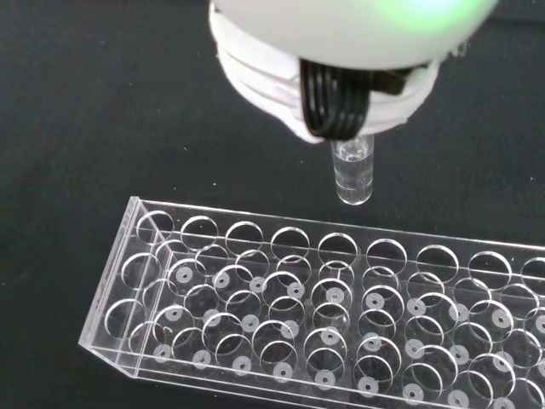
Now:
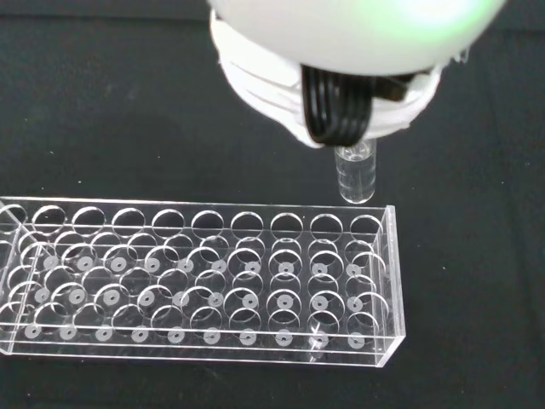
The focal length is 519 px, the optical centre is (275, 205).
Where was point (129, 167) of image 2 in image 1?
[274, 176]
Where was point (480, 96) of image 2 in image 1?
out of view
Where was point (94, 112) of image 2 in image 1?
[237, 110]
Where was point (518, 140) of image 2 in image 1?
out of view
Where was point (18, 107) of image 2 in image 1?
[157, 100]
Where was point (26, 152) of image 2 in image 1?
[165, 150]
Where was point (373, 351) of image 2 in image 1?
out of view
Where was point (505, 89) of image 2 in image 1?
out of view
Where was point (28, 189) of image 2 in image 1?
[166, 192]
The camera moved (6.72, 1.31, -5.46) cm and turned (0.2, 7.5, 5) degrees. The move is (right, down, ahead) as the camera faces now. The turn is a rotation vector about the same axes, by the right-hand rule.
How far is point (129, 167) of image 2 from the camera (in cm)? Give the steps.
Same point in image 1: (274, 176)
Lens distortion: small
Without the rotation = (274, 176) rotated by (-0.2, -7.5, -5) degrees = (203, 181)
Parallax in x = 203 - 129 = 74 px
Pixels from centre = 203 - 275 = -72 px
Depth = (focal length * move right - pixels from centre * move ahead) / parallax = (519 * 6.72 - (-72) * (-5.46)) / 74 = (3487.68 - 393.12) / 74 = 3094.56 / 74 = 41.8 cm
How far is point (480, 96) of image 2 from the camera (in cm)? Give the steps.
Same point in image 1: out of view, so can't triangulate
Depth ~ 45.9 cm
